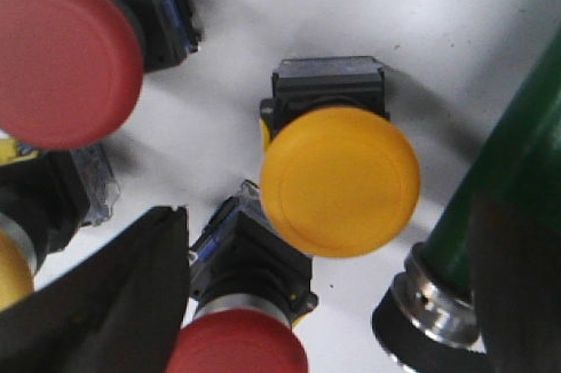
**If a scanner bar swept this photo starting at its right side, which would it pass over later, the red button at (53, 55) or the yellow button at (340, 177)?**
the red button

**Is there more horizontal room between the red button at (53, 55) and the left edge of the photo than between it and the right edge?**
no

